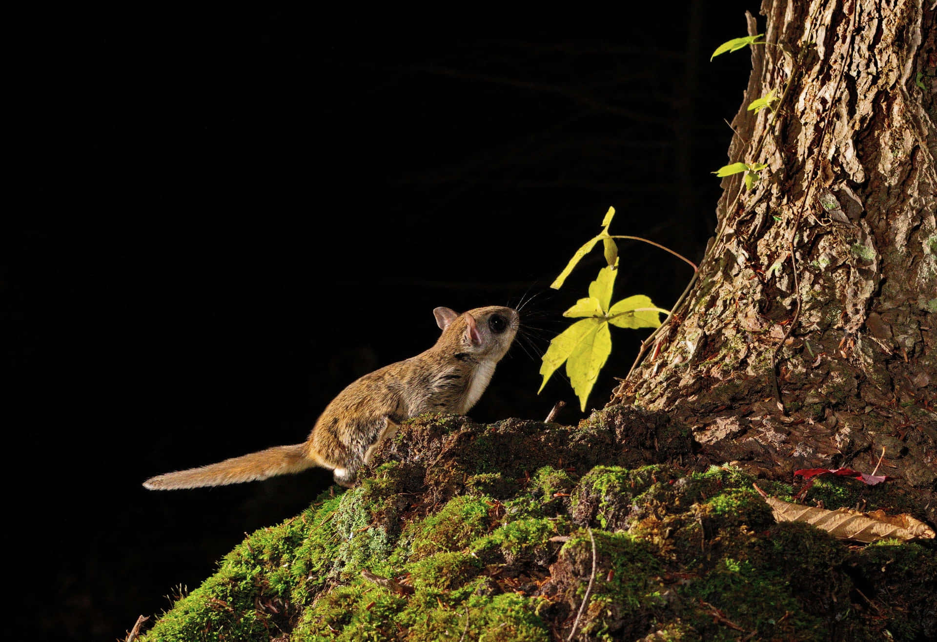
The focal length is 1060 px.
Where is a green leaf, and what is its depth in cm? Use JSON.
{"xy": [588, 358], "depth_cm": 51.7}
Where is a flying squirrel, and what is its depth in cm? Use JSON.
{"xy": [376, 404], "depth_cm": 62.5}
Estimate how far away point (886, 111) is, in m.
0.484
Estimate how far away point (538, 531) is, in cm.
39.5
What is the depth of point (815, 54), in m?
0.518
